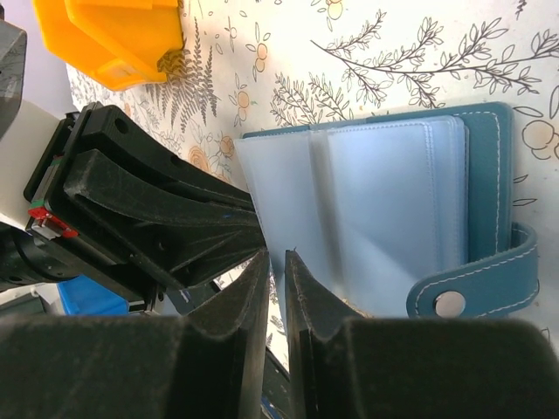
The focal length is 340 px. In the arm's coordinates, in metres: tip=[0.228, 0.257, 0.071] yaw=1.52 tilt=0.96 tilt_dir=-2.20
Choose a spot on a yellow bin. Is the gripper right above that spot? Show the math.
Yellow bin: pixel (115, 41)
Where the gripper would land: (346, 229)
Offset right in the image: about -0.168 m
Offset up in the image: about 0.093 m
Image right, in the arm's axes = (cos(yaw), sin(yaw)) = (cos(1.52), sin(1.52)) = (0.051, 0.999)
Image up, in the arm's axes = (-sin(yaw), cos(yaw)) = (-0.999, 0.051)
Move = offset right * image right + offset up * image up = -0.168 * (0.051, 0.999) + 0.093 * (-0.999, 0.051) = (-0.101, -0.163) m
New position = tip + move = (0.228, 0.257) + (-0.101, -0.163) = (0.127, 0.094) m
Length of the move = sqrt((-0.101)^2 + (-0.163)^2) = 0.192 m
Lined up (within 0.02 m)? 0.192 >= 0.02, so no
